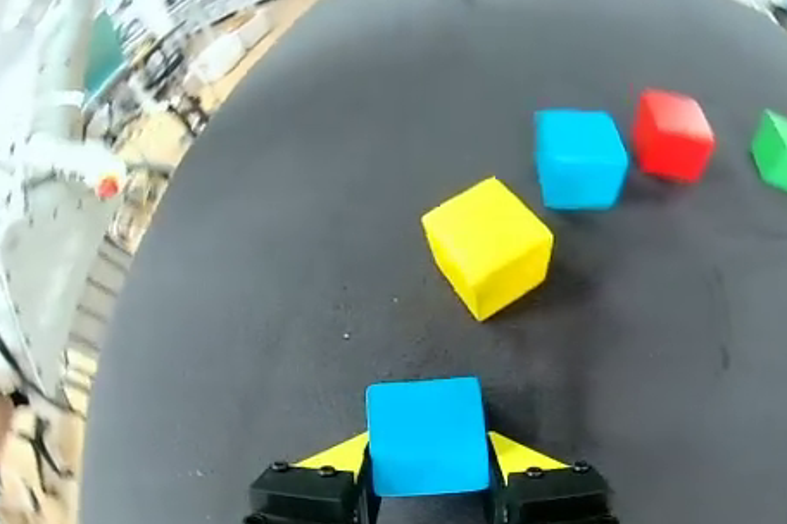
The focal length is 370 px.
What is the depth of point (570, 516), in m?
0.063
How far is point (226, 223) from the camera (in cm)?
17.2
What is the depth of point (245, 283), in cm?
15.3
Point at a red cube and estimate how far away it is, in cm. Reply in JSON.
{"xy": [672, 135], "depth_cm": 12.1}
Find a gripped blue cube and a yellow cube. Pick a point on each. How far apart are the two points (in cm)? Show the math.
Gripped blue cube: at (427, 428), depth ~ 8.9 cm
Yellow cube: at (489, 243), depth ~ 10.6 cm
Gap across the image ~ 5.2 cm
Depth gap = 10.6 - 8.9 = 1.7 cm
Total distance = sqrt(gap across the image**2 + depth gap**2) = sqrt(5.2**2 + 1.7**2) = 5.5 cm
